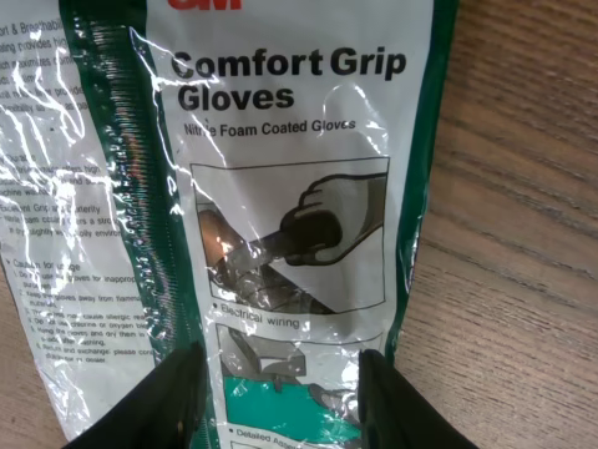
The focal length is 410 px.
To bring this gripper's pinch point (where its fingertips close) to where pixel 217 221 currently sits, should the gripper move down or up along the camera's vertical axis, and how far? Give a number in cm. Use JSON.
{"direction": "up", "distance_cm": 3.5}

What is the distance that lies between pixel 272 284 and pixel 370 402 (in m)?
0.038

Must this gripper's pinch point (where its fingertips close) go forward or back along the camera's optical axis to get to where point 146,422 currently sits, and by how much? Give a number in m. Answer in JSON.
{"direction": "back", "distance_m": 0.032}

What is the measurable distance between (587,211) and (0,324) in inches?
7.95

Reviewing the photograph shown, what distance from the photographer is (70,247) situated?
11.5 cm

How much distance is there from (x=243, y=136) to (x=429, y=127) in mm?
44

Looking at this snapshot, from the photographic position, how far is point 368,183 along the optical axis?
0.099m

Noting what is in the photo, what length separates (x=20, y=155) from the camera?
107mm

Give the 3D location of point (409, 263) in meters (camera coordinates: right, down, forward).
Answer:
(0.030, 0.011, 0.113)

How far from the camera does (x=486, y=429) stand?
0.136 meters

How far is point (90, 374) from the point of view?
0.134 metres

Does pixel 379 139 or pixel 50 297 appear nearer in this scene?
pixel 379 139

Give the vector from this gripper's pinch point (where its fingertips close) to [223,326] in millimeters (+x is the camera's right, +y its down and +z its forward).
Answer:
(-15, -6, 19)

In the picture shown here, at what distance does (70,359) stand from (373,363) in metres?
0.107

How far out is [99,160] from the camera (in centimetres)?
10.3

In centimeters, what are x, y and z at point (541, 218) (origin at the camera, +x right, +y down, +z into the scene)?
(6.2, -0.1, 10.7)

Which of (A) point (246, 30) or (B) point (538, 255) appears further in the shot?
(B) point (538, 255)

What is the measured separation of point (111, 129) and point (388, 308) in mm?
87

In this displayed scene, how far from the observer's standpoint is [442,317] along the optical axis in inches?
4.81

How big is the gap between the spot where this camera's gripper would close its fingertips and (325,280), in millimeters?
26

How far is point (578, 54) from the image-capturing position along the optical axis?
92 mm

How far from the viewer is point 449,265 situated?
0.380 ft

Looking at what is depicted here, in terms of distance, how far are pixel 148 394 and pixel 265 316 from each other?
45 millimetres

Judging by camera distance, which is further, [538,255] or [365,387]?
[538,255]

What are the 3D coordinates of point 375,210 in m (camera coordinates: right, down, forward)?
(0.019, -0.004, 0.102)
